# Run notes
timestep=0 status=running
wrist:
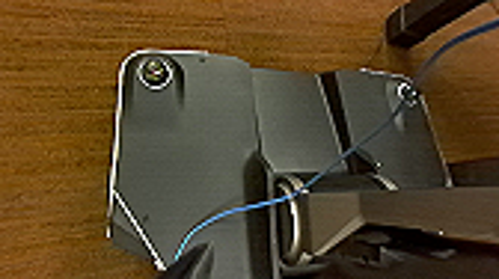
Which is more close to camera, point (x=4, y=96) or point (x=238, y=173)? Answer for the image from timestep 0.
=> Point (x=238, y=173).
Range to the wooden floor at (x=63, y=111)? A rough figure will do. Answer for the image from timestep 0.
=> Approx. 52 centimeters.
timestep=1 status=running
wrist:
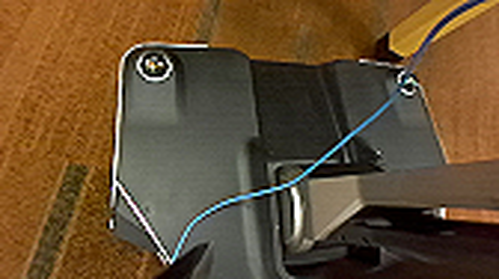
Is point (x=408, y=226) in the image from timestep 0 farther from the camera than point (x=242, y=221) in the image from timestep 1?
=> No.
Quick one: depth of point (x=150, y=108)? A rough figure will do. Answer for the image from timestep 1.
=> Approx. 44 centimeters.
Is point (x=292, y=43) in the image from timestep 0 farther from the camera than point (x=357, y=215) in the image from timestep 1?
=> Yes.
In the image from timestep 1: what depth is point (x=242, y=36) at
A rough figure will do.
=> Approx. 85 centimeters.
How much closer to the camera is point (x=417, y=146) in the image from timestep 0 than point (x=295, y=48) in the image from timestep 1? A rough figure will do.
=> 31 centimeters.
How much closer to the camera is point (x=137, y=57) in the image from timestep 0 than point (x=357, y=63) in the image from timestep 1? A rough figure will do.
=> 14 centimeters.
